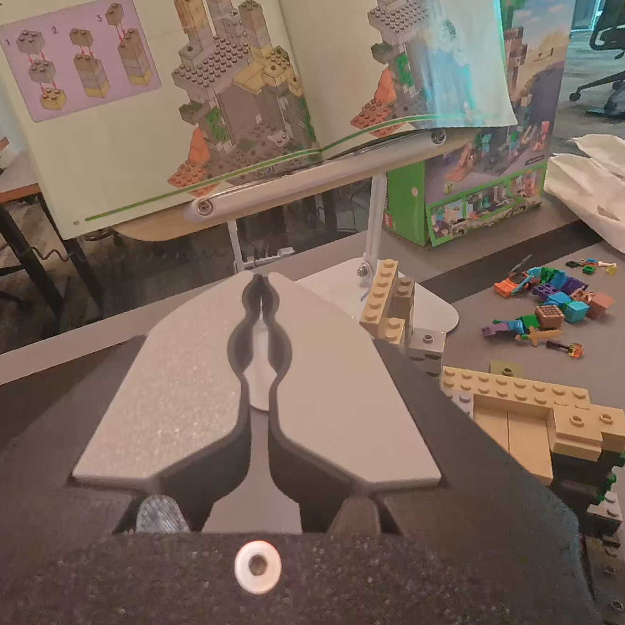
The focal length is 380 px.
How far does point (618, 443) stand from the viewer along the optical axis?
0.659 feet

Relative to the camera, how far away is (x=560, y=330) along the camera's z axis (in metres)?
0.36

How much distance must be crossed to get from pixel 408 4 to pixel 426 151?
0.10 meters

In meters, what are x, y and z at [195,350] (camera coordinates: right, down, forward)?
(-0.028, 0.009, 0.088)

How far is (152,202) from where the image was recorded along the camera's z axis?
0.826 feet

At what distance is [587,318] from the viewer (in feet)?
1.25

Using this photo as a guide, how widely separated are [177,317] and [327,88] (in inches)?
9.45

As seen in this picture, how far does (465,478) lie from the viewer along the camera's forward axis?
0.07 meters

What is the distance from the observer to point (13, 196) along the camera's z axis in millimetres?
1173

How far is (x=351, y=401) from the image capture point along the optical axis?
8.0 centimetres

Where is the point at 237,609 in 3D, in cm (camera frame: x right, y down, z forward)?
(-0.9, 3.5, 4.5)

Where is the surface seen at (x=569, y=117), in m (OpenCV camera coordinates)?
(1.797, -1.407, 2.969)

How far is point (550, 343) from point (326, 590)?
0.37m

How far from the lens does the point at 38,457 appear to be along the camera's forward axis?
0.199 ft

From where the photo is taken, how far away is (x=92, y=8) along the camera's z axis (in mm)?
221
